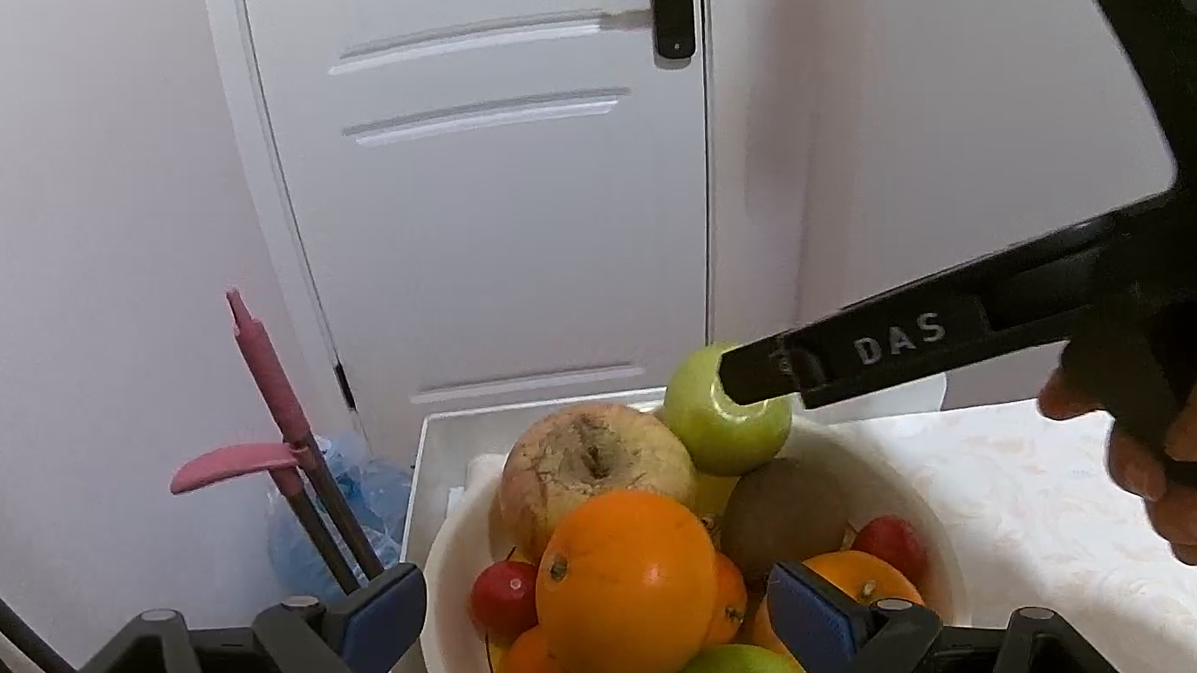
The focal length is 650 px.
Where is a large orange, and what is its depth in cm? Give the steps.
Pixel: (627, 577)
Edges: (538, 576), (715, 604)
Size in the image = √((715 - 538)² + (604 - 576)²) = 179 px
True size ≈ 4.9 cm
Distance from the camera = focal length × true size / size in the image = 650 × 4.9 / 179 = 17.8 cm
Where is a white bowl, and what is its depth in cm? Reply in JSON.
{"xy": [472, 538], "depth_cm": 25.1}
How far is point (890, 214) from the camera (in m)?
0.842
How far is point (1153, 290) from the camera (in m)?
0.087
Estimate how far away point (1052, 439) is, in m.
0.307
